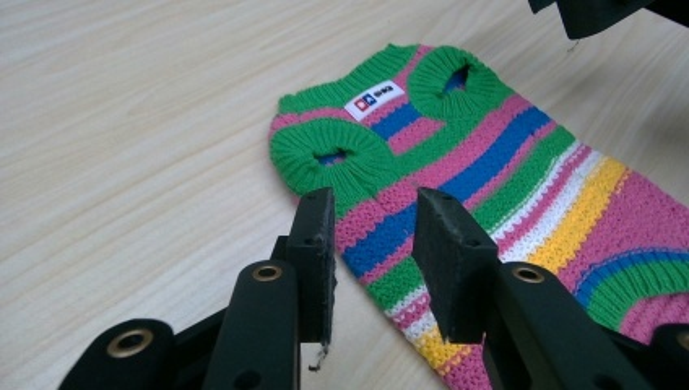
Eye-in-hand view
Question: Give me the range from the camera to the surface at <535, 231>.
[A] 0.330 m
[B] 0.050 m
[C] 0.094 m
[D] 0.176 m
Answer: D

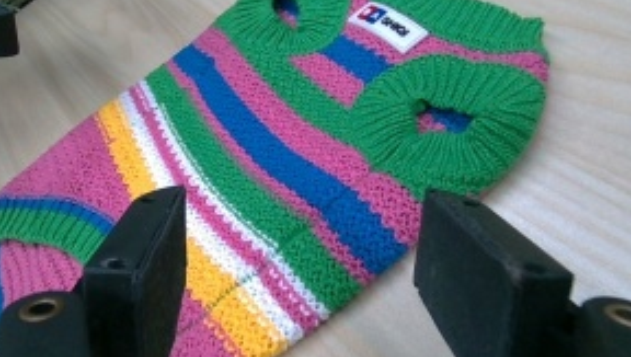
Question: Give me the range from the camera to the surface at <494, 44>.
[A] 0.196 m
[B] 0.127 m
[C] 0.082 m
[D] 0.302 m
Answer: A

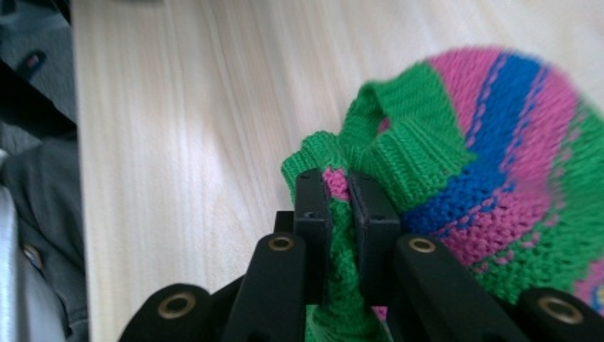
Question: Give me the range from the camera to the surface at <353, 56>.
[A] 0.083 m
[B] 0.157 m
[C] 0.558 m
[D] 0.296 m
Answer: B

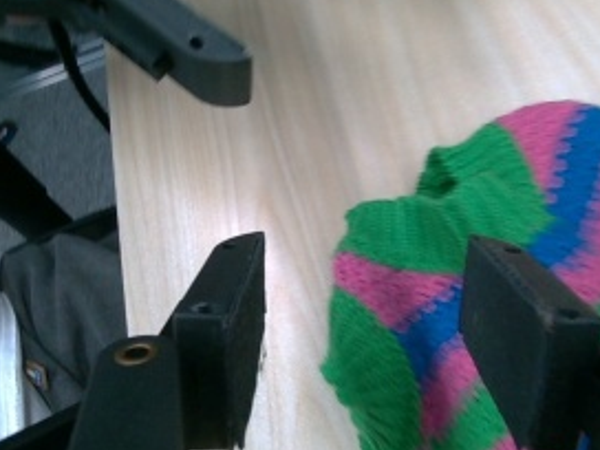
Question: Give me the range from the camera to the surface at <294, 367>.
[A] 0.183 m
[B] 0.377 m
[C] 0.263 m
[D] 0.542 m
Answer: A

